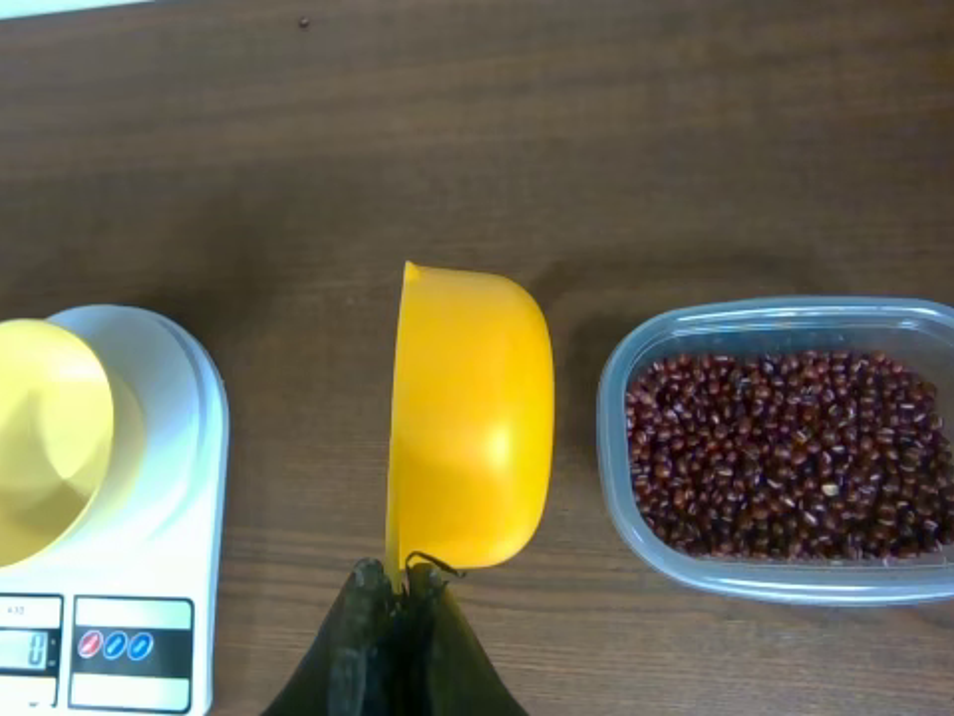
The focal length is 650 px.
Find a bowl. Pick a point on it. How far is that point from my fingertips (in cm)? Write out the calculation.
Where the fingertips would meet: at (402, 594), depth ≈ 9.5 cm
Bowl: at (929, 335), depth ≈ 26.5 cm
Ahead = object depth - fingertip depth = 26.5 - 9.5 = 17.0 cm
Right of the fingertips ≈ 21.8 cm
Down from the fingertips ≈ -4.4 cm
Distance = √(ahead² + right² + down²) = √(17.0² + 21.8² + (-4.4)²) = 28.0 cm
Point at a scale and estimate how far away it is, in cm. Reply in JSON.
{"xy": [80, 627], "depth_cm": 33.4}
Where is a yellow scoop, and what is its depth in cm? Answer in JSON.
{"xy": [474, 388], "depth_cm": 9.9}
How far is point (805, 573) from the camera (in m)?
0.242
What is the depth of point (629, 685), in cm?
30.4
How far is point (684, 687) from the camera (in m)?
0.300
